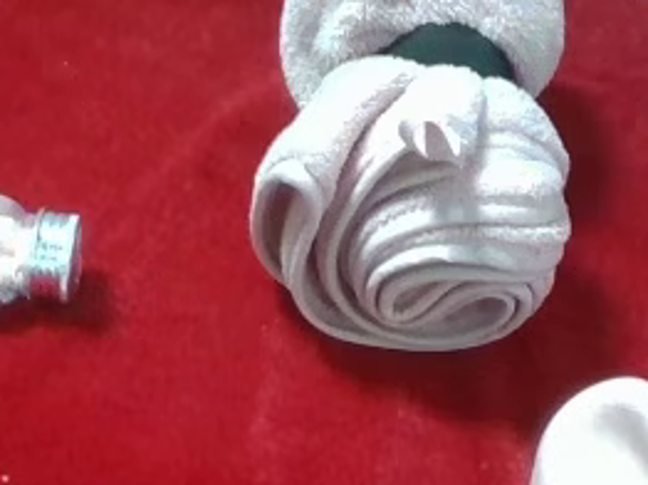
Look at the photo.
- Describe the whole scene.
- A rolled bundle of whitish fabric sits on a red, cloth-like surface, with more pale fluffy material and a dark patch just above it. At the left edge is part of a pale object with a shiny silvery end. A smooth white rounded object is cut off at the lower right corner.
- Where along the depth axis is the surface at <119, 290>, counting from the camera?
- Maybe 525 mm.
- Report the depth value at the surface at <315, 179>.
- Close to 465 mm.
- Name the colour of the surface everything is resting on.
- Red
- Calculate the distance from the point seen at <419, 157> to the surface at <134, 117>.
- About 165 mm.
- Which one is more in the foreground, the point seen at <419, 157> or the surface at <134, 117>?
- The point seen at <419, 157> is the nearer one.
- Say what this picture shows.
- A bundle of rolled, pale towel-like cloth lies on a red surface, with a few other pale objects partly in view around it.
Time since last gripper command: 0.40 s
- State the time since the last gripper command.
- 0.40 s
